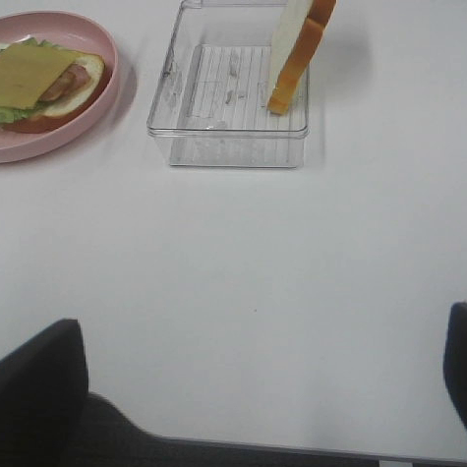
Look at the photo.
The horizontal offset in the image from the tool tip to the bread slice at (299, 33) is 40mm to the right.
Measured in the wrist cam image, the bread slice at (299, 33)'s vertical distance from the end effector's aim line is 69mm up.
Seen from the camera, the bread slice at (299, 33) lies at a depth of 387mm.
